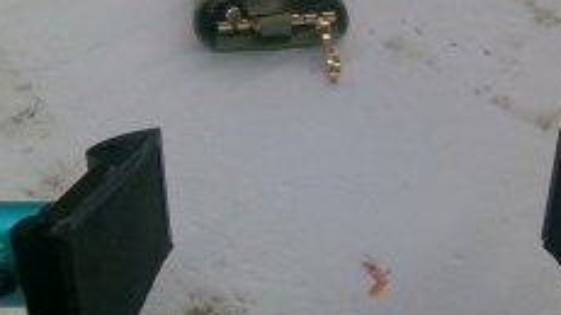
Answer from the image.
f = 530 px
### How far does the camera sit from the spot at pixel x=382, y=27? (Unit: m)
0.231 m

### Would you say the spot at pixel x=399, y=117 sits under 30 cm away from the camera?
Yep

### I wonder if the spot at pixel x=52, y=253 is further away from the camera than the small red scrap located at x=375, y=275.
Nope

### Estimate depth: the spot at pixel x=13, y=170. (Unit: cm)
17.9 cm

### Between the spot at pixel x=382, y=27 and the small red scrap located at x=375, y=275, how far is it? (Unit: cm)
12.4 cm

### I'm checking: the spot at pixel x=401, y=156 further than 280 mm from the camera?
Nope

